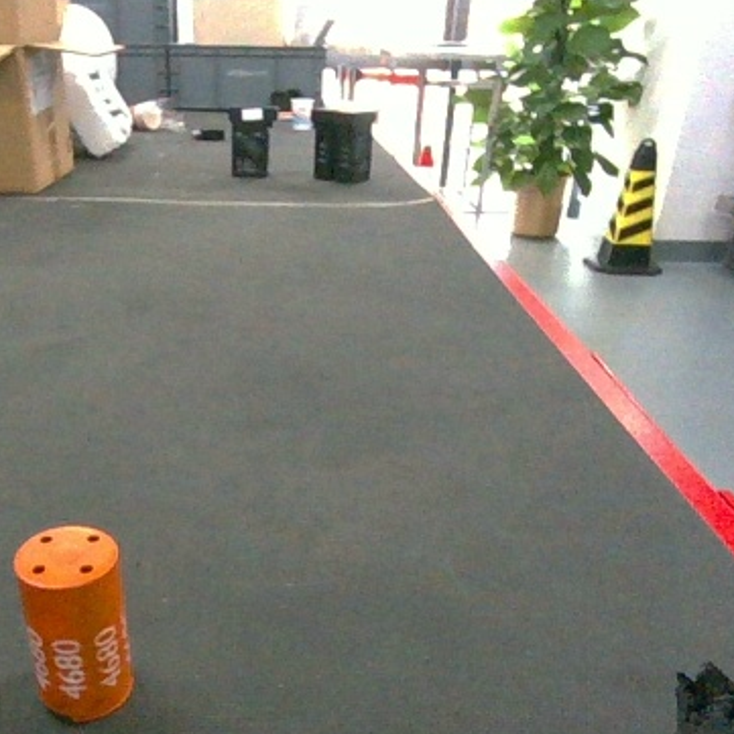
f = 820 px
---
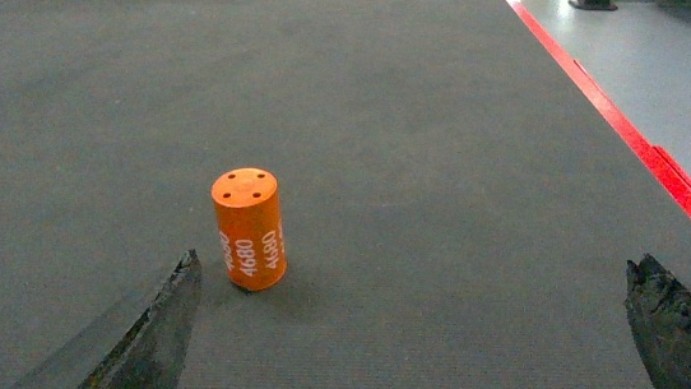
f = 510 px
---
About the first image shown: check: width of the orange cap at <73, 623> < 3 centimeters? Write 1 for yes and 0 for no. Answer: 0
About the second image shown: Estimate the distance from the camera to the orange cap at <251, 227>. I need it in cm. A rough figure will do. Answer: 34 centimeters.
